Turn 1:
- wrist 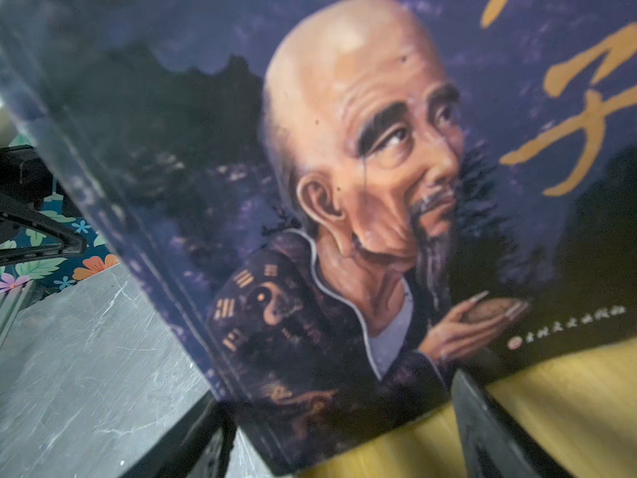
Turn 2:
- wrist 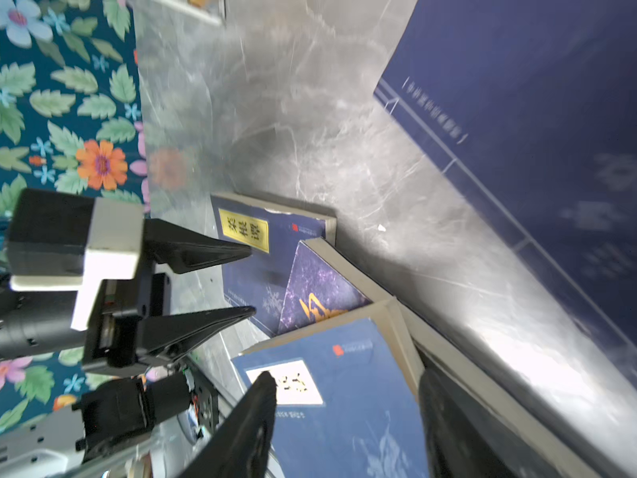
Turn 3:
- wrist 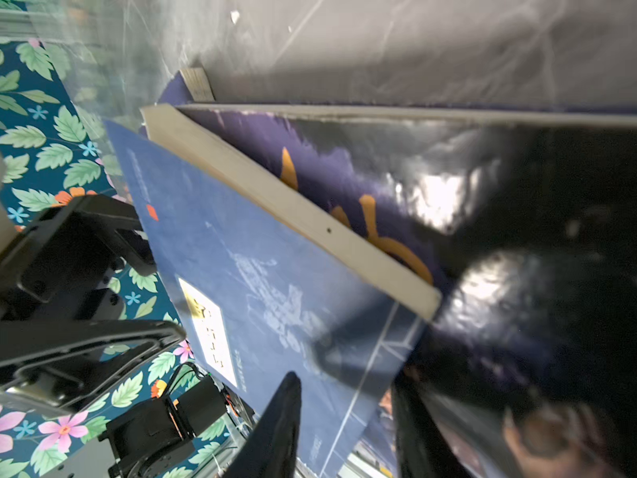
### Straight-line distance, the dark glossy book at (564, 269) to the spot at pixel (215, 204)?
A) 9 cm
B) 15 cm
A) 9 cm

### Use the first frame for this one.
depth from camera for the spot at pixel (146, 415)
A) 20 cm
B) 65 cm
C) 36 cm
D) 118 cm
C) 36 cm

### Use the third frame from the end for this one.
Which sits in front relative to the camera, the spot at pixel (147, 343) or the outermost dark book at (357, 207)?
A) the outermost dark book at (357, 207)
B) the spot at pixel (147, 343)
A) the outermost dark book at (357, 207)

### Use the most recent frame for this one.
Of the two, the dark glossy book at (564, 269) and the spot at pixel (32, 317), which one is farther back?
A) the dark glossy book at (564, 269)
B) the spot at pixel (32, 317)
B) the spot at pixel (32, 317)

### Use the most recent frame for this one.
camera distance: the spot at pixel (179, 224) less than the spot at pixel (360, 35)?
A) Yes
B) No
B) No

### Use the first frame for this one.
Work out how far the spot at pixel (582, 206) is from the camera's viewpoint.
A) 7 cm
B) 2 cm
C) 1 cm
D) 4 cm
A) 7 cm

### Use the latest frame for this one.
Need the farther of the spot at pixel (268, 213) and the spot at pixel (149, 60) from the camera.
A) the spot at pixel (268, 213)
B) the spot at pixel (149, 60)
B) the spot at pixel (149, 60)

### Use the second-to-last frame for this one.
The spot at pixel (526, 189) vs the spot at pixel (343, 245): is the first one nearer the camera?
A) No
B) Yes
B) Yes

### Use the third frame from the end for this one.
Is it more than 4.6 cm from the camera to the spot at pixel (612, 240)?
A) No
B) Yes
B) Yes

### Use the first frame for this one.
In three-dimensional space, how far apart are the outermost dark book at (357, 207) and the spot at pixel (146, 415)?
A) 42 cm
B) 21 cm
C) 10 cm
A) 42 cm

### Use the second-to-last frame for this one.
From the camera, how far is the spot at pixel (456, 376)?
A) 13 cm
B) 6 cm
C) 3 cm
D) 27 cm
A) 13 cm

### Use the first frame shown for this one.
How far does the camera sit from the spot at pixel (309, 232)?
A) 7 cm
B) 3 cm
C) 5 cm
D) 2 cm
A) 7 cm

